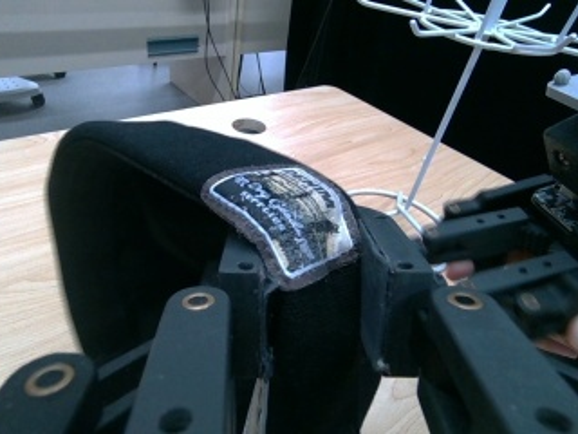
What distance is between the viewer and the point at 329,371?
0.09 metres

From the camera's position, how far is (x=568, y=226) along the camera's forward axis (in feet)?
0.57

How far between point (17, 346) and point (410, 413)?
27.0 cm

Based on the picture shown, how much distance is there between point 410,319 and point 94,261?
13.5 centimetres

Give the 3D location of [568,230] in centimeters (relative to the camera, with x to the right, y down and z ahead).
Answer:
(12.0, 0.6, 17.4)

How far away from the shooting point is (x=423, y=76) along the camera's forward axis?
1.29 m

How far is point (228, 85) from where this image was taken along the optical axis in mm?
1695

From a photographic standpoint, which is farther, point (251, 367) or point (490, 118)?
point (490, 118)

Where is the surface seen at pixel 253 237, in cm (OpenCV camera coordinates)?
(-0.8, 0.4, 8.3)

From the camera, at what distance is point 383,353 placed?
3.16 inches

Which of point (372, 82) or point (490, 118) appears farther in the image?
point (372, 82)

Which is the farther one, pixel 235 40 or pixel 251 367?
pixel 235 40

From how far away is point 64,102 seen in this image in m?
1.70

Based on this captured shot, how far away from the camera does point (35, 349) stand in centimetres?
25.5

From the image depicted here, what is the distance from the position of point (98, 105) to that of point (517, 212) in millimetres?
1865

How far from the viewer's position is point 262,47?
1.70 metres

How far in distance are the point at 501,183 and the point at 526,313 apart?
0.44m

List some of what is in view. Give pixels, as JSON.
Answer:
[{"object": "band", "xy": [311, 344]}]
